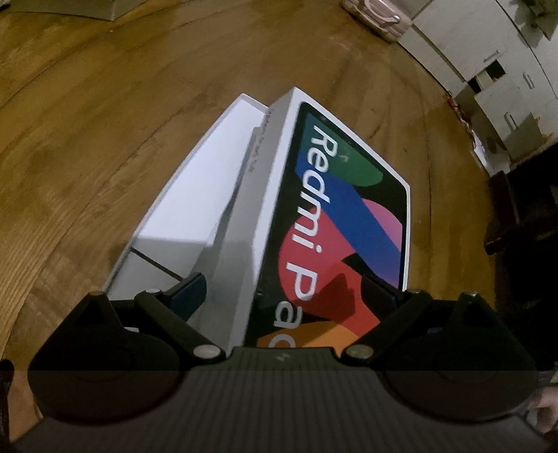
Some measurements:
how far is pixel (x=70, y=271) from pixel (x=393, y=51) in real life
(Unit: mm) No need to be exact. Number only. 1052
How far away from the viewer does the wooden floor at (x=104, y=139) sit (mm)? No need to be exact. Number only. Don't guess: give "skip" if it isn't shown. 182
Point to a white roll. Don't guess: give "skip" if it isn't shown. skip
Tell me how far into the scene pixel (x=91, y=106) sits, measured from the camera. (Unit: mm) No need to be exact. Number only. 184
